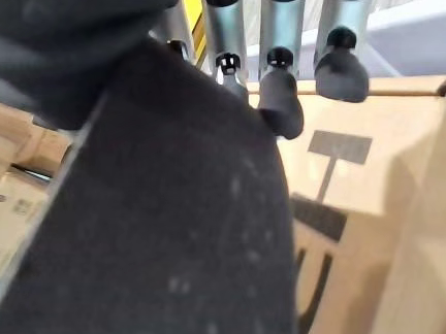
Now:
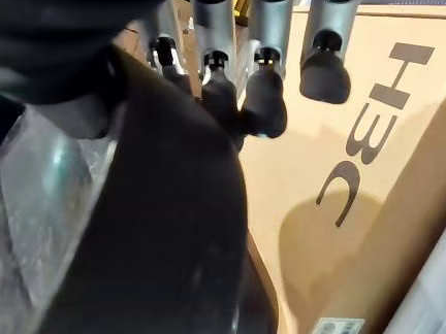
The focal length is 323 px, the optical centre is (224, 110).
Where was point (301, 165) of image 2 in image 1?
hidden
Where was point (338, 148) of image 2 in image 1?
hidden
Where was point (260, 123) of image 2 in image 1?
moved
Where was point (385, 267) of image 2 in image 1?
out of view
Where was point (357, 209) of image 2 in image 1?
out of view
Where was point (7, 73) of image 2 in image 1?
on the gripper
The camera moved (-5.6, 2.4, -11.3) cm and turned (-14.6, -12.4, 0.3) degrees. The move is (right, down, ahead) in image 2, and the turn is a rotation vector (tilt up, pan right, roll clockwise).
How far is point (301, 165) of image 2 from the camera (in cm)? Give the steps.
Same point in image 1: hidden, so can't triangulate
Depth by eye ≈ 36.2 cm
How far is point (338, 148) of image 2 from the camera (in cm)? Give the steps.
Same point in image 1: hidden, so can't triangulate
Depth by eye ≈ 31.9 cm
